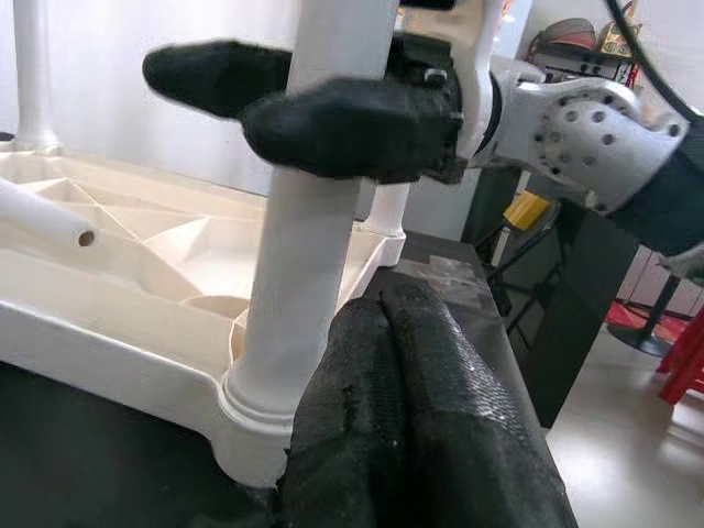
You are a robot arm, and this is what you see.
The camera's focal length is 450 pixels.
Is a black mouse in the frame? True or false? false
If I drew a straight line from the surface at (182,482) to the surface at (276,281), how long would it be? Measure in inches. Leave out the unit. 3.9
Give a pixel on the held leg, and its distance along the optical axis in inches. (298,276), 7.3 inches
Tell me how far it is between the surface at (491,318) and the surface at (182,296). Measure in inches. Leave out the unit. 10.6
